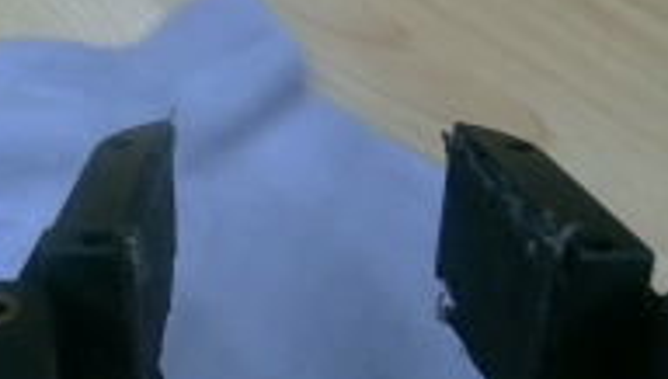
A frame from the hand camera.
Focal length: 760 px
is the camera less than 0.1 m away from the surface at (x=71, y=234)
yes
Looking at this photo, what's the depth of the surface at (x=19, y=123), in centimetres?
15.7
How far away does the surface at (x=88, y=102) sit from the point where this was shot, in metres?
0.164
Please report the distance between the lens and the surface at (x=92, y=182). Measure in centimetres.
8.4
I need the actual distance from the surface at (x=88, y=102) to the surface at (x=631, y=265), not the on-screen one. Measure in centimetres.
12.4
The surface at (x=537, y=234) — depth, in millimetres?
80
